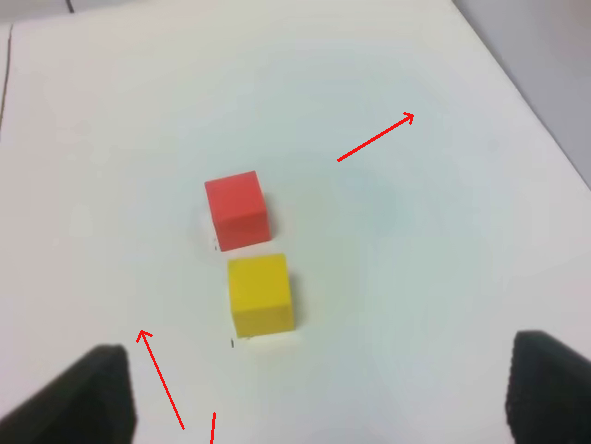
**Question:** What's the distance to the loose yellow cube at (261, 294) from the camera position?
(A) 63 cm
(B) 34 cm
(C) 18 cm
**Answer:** B

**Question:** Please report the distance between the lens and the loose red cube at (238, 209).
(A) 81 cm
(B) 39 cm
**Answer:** B

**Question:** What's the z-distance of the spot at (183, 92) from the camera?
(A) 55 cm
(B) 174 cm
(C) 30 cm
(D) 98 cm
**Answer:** A

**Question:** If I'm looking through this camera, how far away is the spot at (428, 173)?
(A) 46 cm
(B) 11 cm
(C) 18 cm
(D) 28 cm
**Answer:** A

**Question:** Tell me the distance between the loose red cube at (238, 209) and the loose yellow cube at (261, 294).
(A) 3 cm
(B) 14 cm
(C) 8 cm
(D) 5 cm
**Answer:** C

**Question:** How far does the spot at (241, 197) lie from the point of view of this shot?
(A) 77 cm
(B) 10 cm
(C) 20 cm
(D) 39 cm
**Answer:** D

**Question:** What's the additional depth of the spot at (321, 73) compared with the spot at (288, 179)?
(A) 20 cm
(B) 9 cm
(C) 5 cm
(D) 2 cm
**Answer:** B

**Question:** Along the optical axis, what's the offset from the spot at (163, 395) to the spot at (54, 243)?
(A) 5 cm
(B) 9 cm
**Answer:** B

